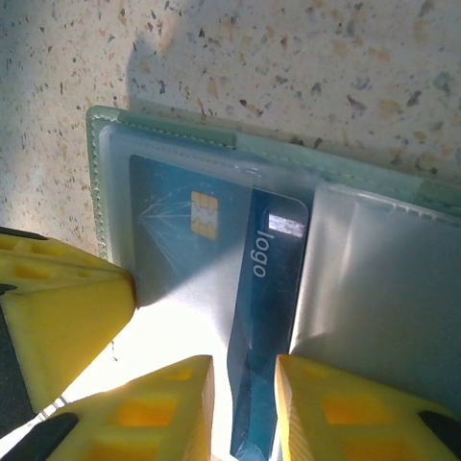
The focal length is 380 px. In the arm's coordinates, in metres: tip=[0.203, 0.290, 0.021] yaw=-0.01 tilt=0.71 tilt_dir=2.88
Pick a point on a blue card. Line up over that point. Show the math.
Blue card: pixel (273, 278)
Where the gripper would land: (257, 364)
Offset right in the picture ≈ 0.006 m
Offset up in the picture ≈ 0.026 m
Picture right, in the arm's axes = (cos(yaw), sin(yaw)) = (cos(-0.01), sin(-0.01)) = (1.000, -0.010)
Picture up, in the arm's axes = (-sin(yaw), cos(yaw)) = (0.010, 1.000)
Move = offset right × picture right + offset up × picture up = 0.006 × (1.000, -0.010) + 0.026 × (0.010, 1.000) = (0.006, 0.026) m
New position = tip + move = (0.203, 0.290) + (0.006, 0.026) = (0.209, 0.316) m
Length of the move = √(0.006² + 0.026²) = 0.027 m
Lined up already (within 0.02 m)? 0.027 ≥ 0.02, so no
